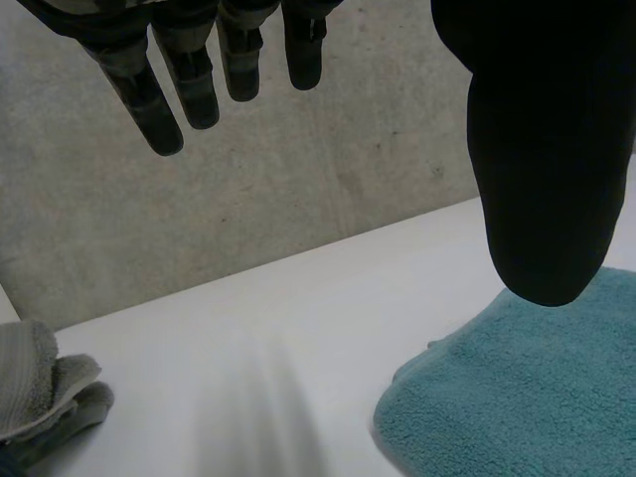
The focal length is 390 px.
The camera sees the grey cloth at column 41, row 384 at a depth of 0.303 metres.
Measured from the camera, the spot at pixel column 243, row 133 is 0.653 metres away.
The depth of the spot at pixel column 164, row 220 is 0.655 metres.
